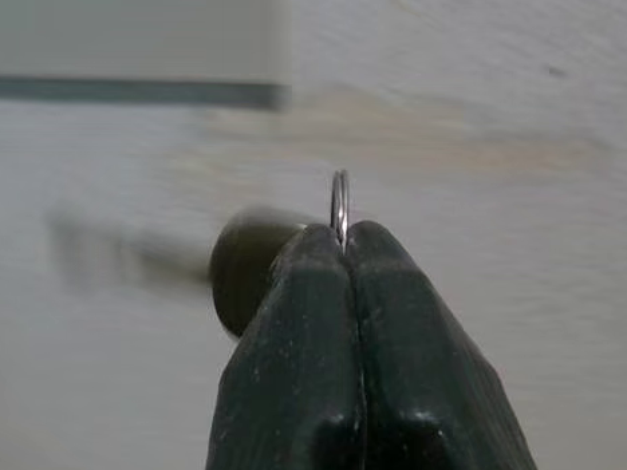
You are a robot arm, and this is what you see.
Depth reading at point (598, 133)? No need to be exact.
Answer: roughly 20 cm
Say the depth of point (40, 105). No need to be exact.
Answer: roughly 25 cm
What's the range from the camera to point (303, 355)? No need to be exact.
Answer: roughly 6 cm
